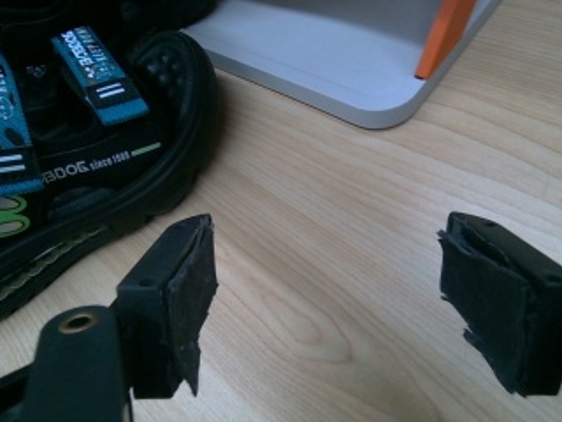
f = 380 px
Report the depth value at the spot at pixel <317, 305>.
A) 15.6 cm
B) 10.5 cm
A)
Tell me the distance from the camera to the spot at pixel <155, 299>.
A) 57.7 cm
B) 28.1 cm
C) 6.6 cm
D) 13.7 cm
C)
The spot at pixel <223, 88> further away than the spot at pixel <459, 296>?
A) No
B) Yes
B)
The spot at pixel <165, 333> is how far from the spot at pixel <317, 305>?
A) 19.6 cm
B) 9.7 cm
B)
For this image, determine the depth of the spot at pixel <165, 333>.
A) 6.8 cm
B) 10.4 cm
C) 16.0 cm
A)
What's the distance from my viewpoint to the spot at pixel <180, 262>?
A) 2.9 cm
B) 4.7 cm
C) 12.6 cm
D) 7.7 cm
D)
